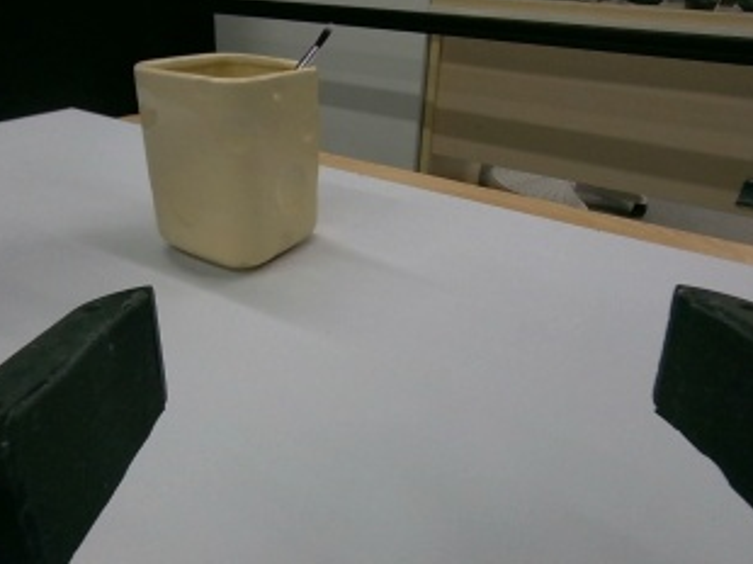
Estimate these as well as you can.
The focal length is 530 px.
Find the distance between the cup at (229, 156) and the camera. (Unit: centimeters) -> 27.1 centimeters
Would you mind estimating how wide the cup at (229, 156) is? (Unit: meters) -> 0.099 meters
